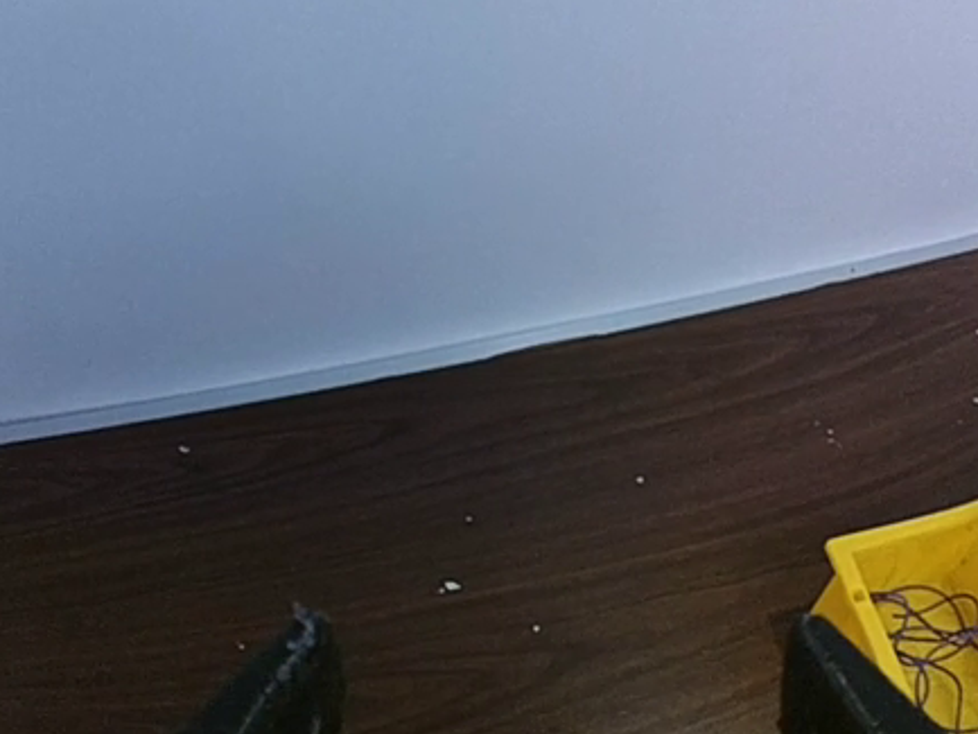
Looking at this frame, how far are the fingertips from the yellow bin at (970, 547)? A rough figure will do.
0.38 m.
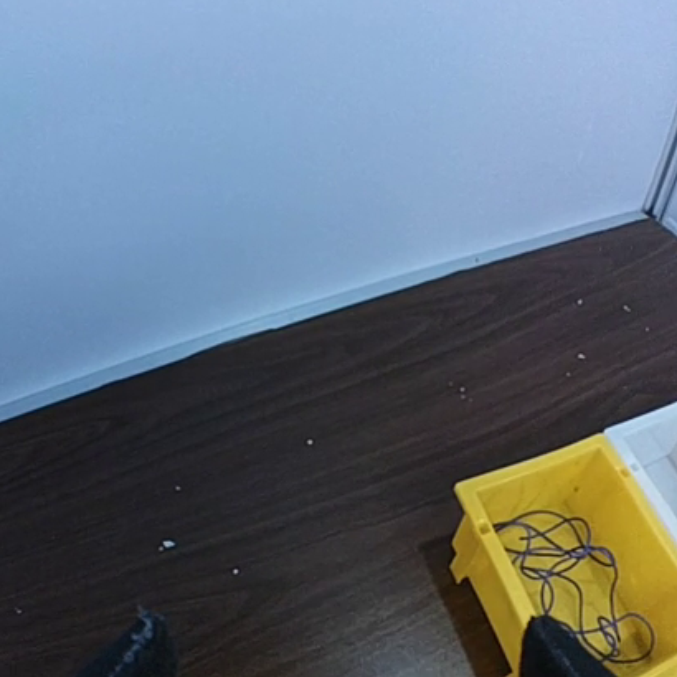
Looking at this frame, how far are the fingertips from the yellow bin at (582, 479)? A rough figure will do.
0.33 m.
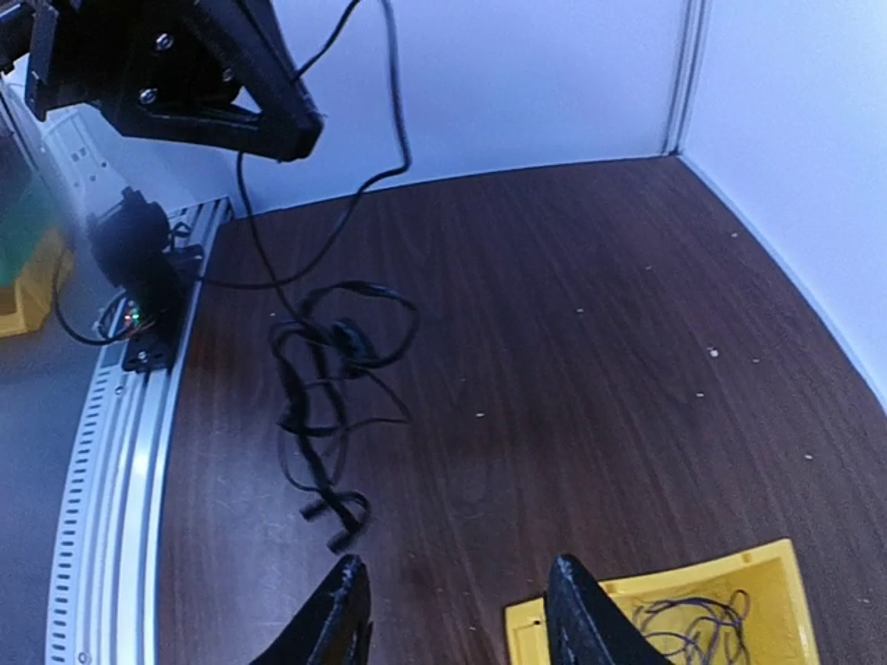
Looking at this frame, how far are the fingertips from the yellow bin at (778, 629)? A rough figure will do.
0.26 m.
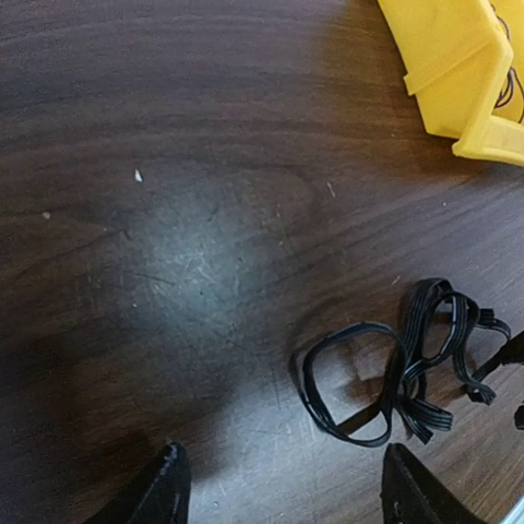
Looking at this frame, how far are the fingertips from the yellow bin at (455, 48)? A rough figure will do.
0.22 m.
